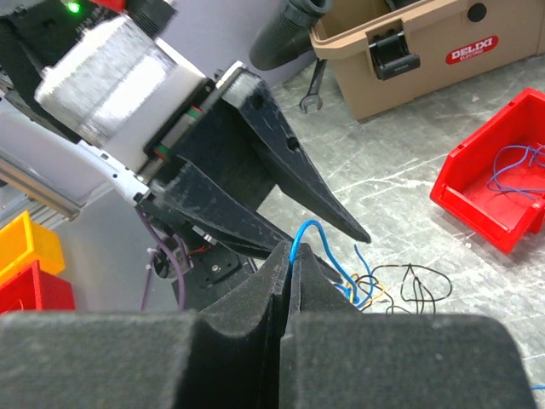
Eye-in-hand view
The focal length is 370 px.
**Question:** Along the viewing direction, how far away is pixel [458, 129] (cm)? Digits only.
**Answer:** 54.0

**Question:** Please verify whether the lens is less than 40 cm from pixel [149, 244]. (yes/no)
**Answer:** no

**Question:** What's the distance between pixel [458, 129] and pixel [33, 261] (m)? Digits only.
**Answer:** 0.736

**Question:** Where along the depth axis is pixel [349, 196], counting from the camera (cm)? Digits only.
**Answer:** 55.8

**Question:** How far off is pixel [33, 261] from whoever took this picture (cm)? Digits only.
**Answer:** 67.1

